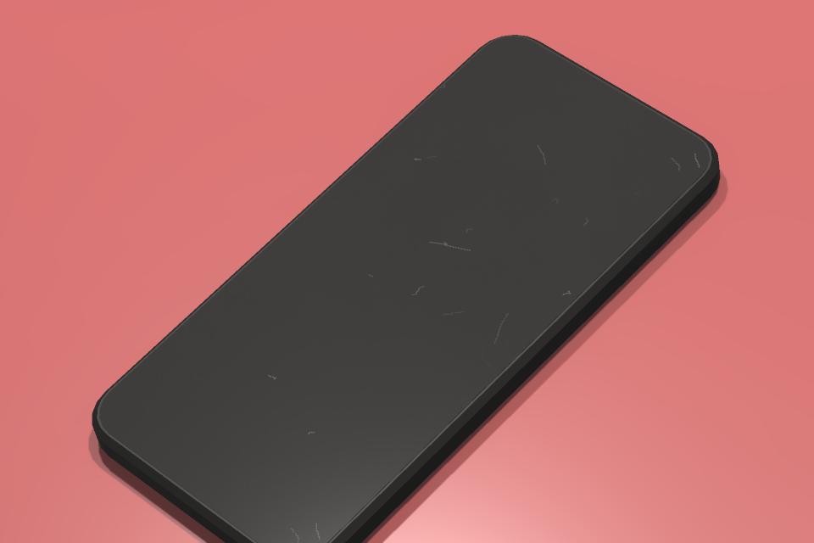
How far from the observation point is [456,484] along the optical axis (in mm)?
651

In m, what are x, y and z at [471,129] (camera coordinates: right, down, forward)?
(0.015, -0.033, 0.700)

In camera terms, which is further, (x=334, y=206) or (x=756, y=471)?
(x=334, y=206)

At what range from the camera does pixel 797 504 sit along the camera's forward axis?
63.6 cm

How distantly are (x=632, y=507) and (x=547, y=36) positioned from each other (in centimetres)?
13.6

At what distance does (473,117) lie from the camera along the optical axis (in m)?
0.702

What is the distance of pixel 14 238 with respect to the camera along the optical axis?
0.710 meters

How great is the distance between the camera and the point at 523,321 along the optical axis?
2.180 feet

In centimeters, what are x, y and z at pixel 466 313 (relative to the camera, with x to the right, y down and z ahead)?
(1.3, 0.9, 66.8)

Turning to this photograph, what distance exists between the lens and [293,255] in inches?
26.95

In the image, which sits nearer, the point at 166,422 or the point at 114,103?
the point at 166,422

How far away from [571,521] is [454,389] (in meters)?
0.039

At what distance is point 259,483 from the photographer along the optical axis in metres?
0.648

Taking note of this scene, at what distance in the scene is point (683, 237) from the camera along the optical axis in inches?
26.89

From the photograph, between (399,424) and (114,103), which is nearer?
(399,424)

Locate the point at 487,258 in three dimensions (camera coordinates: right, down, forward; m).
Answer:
(0.018, -0.003, 0.677)

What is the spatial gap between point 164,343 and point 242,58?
0.091m

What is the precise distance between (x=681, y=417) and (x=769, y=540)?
0.037 metres

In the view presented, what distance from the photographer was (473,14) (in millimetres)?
733

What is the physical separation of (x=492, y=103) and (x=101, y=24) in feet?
0.350

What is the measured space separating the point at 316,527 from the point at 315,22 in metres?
0.151
